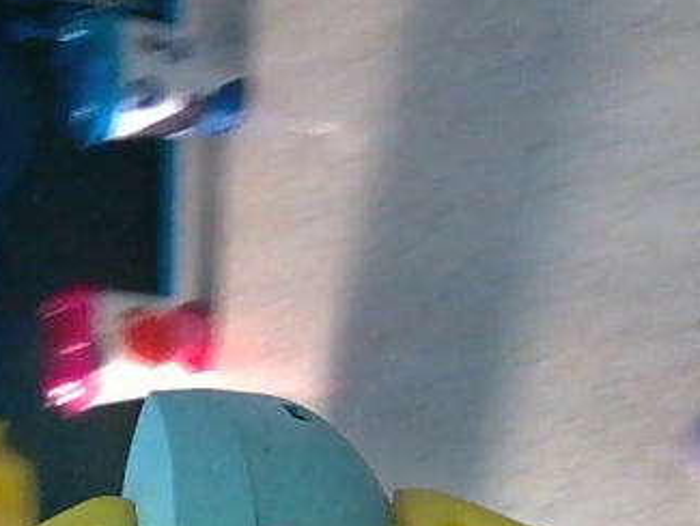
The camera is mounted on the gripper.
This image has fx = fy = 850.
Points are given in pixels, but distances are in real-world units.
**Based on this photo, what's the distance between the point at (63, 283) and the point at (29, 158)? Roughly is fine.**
12 cm

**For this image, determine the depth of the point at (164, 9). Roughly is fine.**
79 cm

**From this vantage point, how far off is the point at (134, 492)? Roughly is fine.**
9 cm

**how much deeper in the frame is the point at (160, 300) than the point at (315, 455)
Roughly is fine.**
52 cm

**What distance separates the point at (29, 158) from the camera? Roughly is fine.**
72 cm

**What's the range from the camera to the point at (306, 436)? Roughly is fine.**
9 cm

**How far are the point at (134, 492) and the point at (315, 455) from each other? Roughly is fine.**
2 cm

